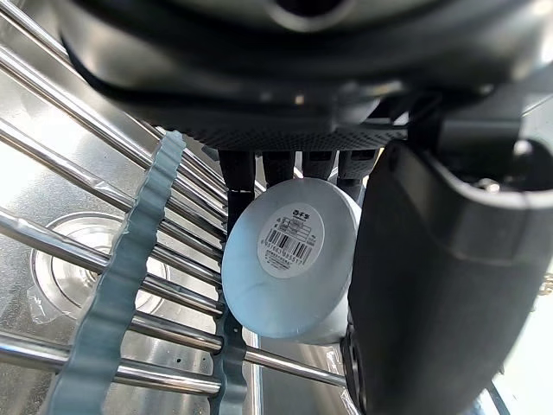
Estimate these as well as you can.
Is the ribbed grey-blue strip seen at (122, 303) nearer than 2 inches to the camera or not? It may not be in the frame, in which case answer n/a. No
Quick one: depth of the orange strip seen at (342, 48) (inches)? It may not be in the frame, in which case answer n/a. n/a
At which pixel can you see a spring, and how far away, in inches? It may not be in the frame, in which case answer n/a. n/a
